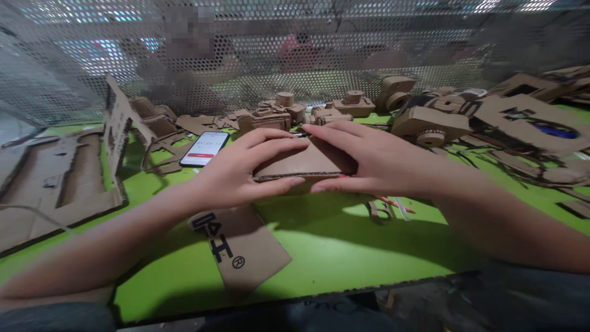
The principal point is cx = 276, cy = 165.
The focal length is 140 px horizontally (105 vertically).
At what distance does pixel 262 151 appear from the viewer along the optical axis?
0.418 ft

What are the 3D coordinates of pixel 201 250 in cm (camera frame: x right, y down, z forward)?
(-10.8, 16.3, 20.8)

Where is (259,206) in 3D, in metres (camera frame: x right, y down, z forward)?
(-0.032, 0.101, 0.264)

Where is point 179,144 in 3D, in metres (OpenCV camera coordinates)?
(-0.275, -0.077, 0.409)

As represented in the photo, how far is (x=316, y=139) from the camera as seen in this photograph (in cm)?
15.5

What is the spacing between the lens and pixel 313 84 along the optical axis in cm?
68.8

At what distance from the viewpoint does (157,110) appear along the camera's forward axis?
42.1 centimetres

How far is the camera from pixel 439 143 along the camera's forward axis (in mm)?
341

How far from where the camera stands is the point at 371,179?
4.96 inches

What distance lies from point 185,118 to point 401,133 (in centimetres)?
65.5

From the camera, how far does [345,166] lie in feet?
0.478

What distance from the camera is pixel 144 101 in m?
0.377

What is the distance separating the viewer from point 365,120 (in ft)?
1.610
